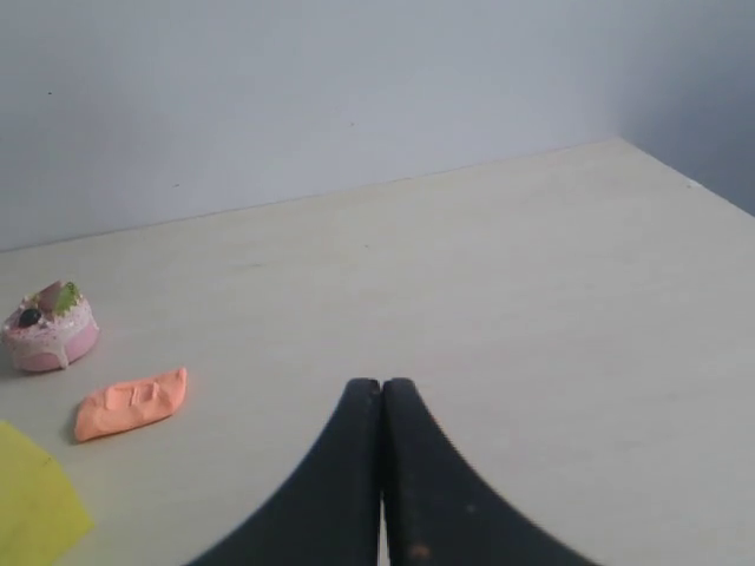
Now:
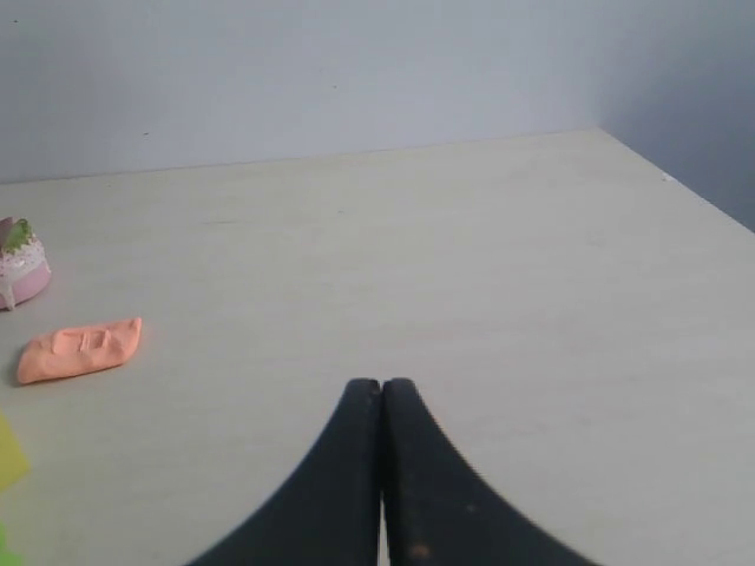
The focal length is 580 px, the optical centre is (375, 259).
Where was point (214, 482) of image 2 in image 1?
hidden
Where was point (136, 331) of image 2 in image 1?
[182, 382]
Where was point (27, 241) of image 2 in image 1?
[75, 302]
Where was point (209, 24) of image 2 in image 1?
[229, 78]
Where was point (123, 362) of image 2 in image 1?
[172, 413]
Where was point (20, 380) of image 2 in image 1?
[78, 437]
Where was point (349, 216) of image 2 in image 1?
[376, 250]
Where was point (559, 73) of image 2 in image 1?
[572, 90]
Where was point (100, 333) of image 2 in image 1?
[149, 386]
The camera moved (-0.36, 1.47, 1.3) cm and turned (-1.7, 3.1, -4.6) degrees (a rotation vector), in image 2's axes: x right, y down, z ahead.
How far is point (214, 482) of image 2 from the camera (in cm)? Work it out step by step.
In image 1: hidden, so can't triangulate
Estimated depth ~ 31.6 cm
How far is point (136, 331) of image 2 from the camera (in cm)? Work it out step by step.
In image 1: (182, 382)
Lens distortion: small
Corrected for the turn = (182, 382) rotated by (1.7, -3.1, 4.6) degrees = (139, 349)
Disparity in y = 349 - 331 = 18 px
Pixels from centre = 349 - 259 = 90 px
Depth = (focal length * move down - pixels from centre * move ahead) / disparity = (580 * 1.47 - 90 * 1.3) / 18 = (852.6 - 117) / 18 = 735.6 / 18 = 40.9 cm
